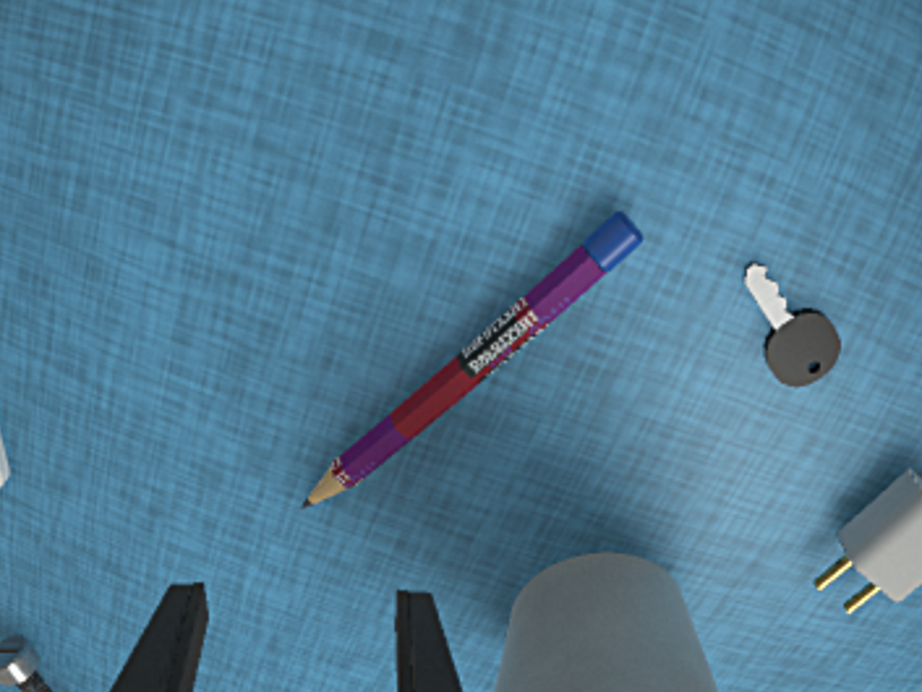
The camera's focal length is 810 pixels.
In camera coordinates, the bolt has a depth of 0.284 m.
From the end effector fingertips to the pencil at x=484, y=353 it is 0.100 m.
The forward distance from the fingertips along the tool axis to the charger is 0.058 m.
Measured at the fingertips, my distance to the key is 0.151 m.
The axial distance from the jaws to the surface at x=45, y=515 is 0.125 m.
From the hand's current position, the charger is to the right.
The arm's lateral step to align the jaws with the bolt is 0.136 m to the left.
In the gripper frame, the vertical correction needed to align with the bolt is 0.165 m down.
